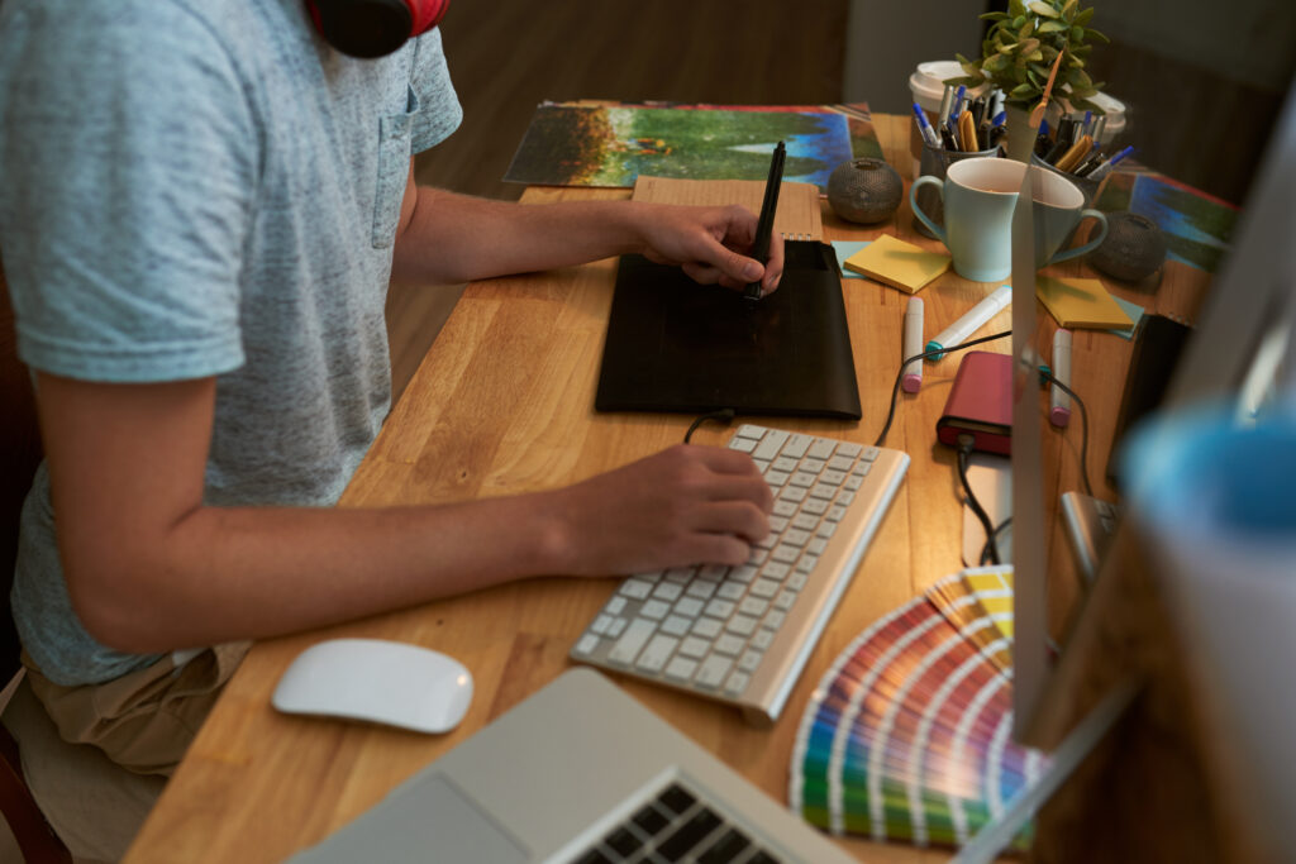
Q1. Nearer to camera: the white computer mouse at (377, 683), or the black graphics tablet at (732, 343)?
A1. The white computer mouse.

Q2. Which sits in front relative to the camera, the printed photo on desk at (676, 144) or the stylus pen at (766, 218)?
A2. The stylus pen.

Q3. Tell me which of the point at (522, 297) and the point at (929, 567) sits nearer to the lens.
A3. The point at (929, 567).

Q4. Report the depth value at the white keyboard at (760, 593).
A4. 37.3in.

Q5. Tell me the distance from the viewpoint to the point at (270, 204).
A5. 39.1in.

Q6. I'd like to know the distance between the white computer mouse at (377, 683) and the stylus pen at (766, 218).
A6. 22.1in.

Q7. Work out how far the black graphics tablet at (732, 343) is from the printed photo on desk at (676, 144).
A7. 18.9in.

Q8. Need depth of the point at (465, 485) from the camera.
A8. 42.1in.

